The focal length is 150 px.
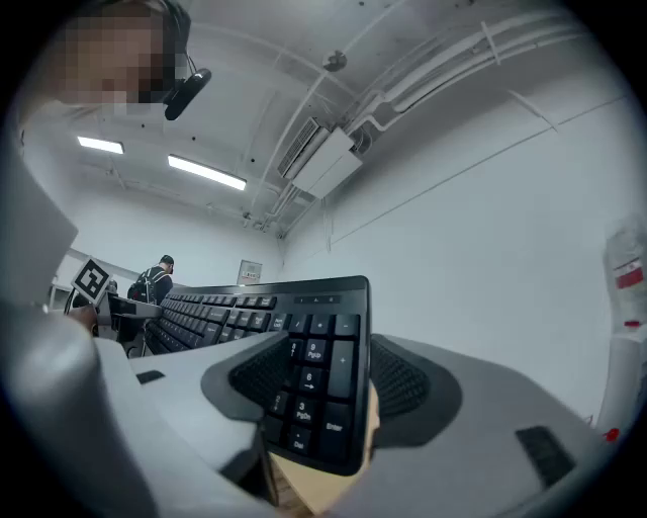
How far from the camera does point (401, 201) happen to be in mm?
743

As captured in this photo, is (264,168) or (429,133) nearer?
(429,133)

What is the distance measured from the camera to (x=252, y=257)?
102.25 inches

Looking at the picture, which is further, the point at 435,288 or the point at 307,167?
the point at 307,167

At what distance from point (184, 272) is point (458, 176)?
317.5cm

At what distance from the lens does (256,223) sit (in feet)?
8.85

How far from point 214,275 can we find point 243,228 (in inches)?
38.46

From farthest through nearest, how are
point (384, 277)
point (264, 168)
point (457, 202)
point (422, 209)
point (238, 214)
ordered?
point (238, 214) > point (264, 168) > point (384, 277) > point (422, 209) > point (457, 202)

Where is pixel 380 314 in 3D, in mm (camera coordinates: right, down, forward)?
(292, 299, 760)

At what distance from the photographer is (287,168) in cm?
168.9

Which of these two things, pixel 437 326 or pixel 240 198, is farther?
pixel 240 198

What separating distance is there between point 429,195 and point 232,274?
2.76 metres

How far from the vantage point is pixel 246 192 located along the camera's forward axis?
2455mm

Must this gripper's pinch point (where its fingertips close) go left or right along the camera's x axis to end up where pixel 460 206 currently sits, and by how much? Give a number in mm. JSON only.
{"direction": "right", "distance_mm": 570}

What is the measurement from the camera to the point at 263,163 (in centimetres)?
198.2

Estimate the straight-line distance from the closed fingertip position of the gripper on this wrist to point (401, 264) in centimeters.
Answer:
70.2

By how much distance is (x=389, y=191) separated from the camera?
832mm

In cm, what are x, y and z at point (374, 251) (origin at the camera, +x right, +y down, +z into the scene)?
(27.2, -3.6, 82.7)

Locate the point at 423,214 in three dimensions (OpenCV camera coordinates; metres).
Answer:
(0.454, -0.200, 0.630)

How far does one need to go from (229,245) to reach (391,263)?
2.60 meters

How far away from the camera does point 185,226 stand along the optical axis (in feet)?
6.49

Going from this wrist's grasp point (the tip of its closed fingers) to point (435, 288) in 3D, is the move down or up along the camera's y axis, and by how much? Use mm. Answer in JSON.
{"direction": "down", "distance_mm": 81}

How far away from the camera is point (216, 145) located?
59.20 inches

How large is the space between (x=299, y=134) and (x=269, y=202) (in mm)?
1275

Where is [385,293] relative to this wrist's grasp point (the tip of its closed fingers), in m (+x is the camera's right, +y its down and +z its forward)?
(0.317, 0.133, 0.643)

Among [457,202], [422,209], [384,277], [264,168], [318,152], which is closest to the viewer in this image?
[457,202]

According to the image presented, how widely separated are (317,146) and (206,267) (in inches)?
93.80
